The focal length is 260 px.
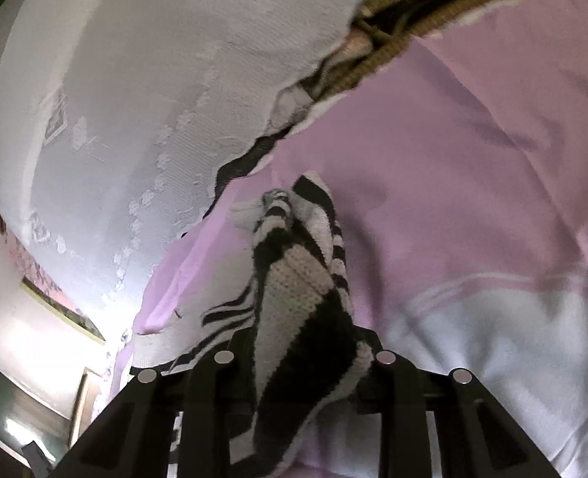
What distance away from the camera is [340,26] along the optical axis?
31.0 centimetres

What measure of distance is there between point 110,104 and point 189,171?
0.836 ft

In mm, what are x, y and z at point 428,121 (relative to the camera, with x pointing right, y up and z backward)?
(102, 91, -164)

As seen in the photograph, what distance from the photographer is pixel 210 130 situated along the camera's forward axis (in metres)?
0.47

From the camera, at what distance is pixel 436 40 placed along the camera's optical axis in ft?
0.58

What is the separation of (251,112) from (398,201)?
15.52 inches

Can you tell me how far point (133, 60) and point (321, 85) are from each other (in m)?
0.38

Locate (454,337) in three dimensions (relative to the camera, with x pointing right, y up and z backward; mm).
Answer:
(64, -39, -84)

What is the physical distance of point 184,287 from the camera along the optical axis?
38.4cm

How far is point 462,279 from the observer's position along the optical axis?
0.316 feet

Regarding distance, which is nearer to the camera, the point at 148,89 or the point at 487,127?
the point at 487,127

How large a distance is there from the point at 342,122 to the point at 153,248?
2.063 feet

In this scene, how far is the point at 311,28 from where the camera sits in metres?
0.32

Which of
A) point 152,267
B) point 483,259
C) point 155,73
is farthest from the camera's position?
point 152,267

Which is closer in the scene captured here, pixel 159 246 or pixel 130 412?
pixel 130 412

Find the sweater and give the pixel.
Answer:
[299, 293]

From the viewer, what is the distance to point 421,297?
10.9 cm

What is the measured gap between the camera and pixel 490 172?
4.39 inches
